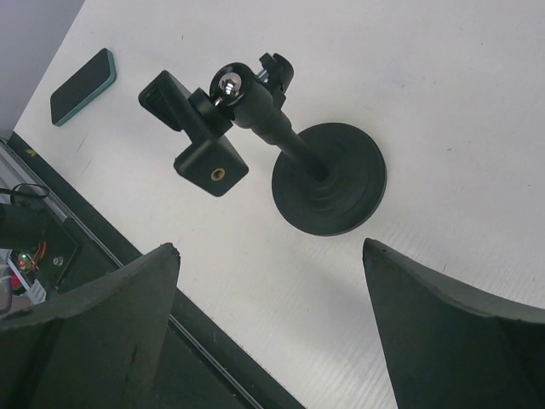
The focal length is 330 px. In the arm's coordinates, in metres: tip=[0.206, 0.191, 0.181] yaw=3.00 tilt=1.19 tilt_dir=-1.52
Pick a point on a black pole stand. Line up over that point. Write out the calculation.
Black pole stand: pixel (329, 168)
Going straight down, the gripper lands at: (351, 273)
Error right in the image ≈ -0.010 m
Error up in the image ≈ 0.094 m
Image right, in the arm's axes = (cos(yaw), sin(yaw)) = (cos(3.00), sin(3.00)) = (-0.990, 0.141)
Image up, in the arm's axes = (-sin(yaw), cos(yaw)) = (-0.141, -0.990)
Move = error right × image right + error up × image up = -0.010 × (-0.990, 0.141) + 0.094 × (-0.141, -0.990) = (-0.003, -0.094) m
New position = tip + move = (0.206, 0.191) + (-0.003, -0.094) = (0.203, 0.097) m
Distance to move = √((-0.003)² + (-0.094)²) = 0.094 m
Already lined up (within 0.02 m)? 0.094 ≥ 0.02, so no
